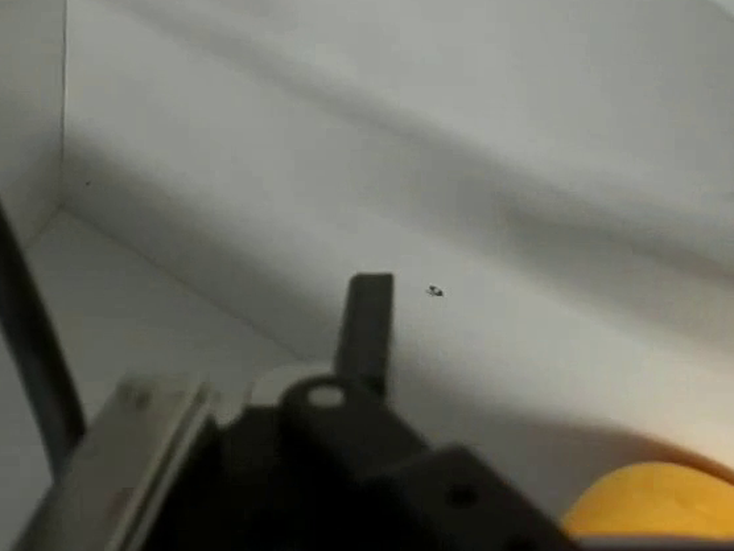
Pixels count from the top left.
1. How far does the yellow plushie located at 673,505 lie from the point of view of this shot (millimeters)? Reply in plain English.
The yellow plushie located at 673,505 lies at roughly 237 millimeters from the camera.
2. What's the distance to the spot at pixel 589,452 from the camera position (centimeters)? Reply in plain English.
The spot at pixel 589,452 sits 29.5 centimeters from the camera.
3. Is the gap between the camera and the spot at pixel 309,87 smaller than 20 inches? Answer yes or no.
yes
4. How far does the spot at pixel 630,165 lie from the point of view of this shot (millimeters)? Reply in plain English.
The camera sees the spot at pixel 630,165 at a depth of 166 millimeters.
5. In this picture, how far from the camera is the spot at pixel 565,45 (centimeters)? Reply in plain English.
The spot at pixel 565,45 appears at a camera distance of 14.8 centimeters.
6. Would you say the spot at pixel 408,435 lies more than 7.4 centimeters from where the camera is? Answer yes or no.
yes
